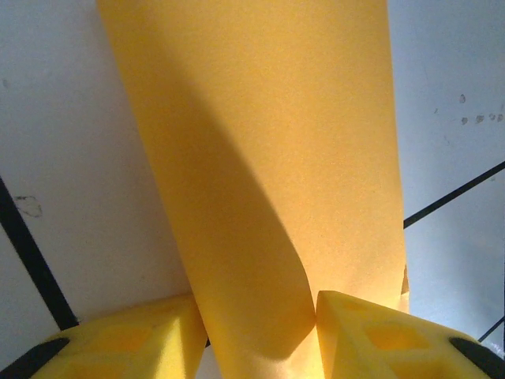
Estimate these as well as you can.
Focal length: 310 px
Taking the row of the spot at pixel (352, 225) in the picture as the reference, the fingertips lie below it.
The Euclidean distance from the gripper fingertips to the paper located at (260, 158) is 4.4 centimetres.
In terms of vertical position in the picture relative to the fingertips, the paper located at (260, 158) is further up.
